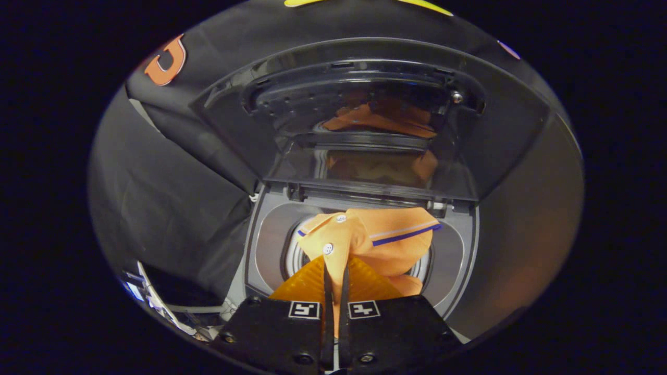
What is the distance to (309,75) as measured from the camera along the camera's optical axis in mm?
91

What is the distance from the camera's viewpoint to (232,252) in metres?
1.051

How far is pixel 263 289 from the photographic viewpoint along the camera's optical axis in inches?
8.64

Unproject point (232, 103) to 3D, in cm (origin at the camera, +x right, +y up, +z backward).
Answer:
(-10.7, 10.0, -12.1)

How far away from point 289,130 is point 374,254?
154 mm

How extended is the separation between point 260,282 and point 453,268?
0.311 m

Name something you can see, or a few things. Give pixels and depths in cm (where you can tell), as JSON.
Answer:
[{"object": "top-loading washing machine", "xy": [266, 245], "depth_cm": 27.8}, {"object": "orange polo shirt", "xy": [385, 237]}]

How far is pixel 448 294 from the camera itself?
147 mm

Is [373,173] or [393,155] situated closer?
[393,155]

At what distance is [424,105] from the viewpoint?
94 mm

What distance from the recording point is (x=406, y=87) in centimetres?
8.4

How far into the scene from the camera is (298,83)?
3.86 inches

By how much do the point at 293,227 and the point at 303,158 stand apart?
0.198 meters

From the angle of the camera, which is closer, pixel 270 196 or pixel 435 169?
pixel 435 169

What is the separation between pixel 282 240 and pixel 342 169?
0.714 feet

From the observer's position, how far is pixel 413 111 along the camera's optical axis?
0.333 feet

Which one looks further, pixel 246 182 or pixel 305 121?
pixel 246 182

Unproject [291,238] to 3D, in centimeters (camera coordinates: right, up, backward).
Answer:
(-9.9, -11.7, -32.8)
